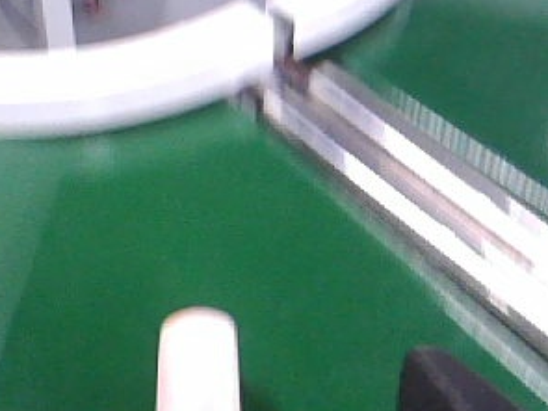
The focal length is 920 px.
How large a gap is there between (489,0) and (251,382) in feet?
1.428

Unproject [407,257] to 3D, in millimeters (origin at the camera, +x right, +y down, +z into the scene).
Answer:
(80, 31, 568)

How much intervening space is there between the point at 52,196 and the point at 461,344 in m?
0.269

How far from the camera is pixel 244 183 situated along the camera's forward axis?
2.004ft

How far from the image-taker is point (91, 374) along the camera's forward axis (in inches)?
19.52

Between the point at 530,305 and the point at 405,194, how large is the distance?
10.9 cm

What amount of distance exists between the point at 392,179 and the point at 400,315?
11.7 centimetres

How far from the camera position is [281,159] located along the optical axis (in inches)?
24.81

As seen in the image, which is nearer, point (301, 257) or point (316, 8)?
point (301, 257)

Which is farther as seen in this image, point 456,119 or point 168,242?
point 456,119

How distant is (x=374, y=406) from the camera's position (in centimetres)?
49.0

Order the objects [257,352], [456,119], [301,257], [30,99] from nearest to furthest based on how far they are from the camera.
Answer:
[257,352]
[301,257]
[30,99]
[456,119]

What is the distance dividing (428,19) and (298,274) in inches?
11.99

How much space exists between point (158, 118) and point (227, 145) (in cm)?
5.7

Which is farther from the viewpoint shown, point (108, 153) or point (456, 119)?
point (456, 119)

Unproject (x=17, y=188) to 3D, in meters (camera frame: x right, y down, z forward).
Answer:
(-0.169, -0.011, 0.595)

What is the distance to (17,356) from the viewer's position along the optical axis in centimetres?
50.1

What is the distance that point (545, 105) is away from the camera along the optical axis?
68.5 cm

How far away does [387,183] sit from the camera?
618 mm

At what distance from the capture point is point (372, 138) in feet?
2.135

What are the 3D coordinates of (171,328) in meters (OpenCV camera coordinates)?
(-0.050, 0.060, 0.450)

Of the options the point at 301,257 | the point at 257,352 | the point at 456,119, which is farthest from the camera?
the point at 456,119

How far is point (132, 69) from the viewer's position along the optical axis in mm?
630
